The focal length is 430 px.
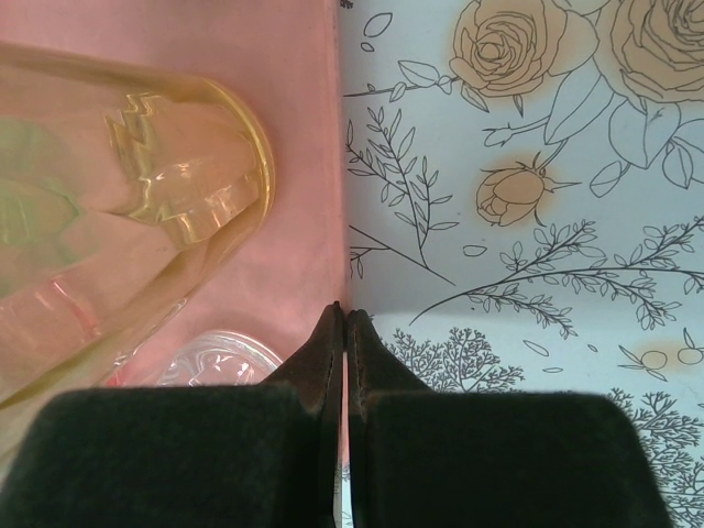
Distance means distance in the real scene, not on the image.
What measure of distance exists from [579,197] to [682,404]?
2.93 inches

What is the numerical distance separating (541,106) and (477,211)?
0.03 m

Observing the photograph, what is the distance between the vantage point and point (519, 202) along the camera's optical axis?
4.88 inches

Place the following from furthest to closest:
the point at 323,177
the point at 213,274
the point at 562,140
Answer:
the point at 213,274 → the point at 323,177 → the point at 562,140

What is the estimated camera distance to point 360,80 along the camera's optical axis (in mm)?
125

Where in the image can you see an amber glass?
[143, 220]

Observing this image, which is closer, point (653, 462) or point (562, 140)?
point (562, 140)

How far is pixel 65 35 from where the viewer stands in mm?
146

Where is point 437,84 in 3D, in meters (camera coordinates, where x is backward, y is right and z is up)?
(-0.119, 0.023, 0.049)

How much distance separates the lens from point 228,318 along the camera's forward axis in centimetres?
17.2

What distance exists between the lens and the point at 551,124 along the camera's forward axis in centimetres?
11.4

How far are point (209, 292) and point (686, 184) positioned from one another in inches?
6.16

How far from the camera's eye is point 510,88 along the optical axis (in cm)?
11.4

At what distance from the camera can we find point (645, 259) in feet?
0.39

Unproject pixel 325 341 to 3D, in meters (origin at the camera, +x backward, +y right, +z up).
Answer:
(-0.109, -0.007, -0.020)

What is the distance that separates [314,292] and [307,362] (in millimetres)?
61

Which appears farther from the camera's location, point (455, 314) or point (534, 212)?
point (455, 314)

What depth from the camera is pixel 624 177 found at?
0.11m
